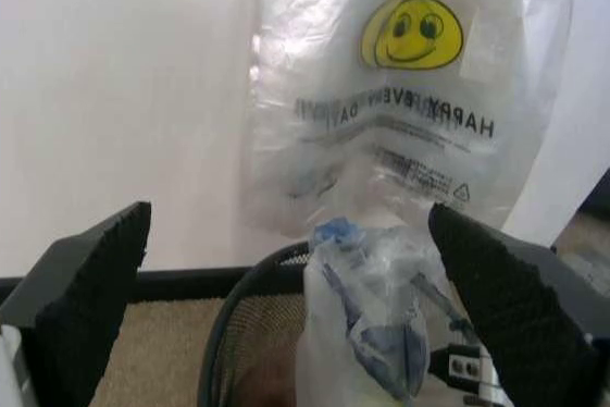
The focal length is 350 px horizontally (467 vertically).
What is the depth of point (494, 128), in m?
0.370
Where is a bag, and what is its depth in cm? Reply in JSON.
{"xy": [406, 70], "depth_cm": 39.4}
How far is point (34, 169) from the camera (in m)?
0.405
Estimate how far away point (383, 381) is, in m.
0.212
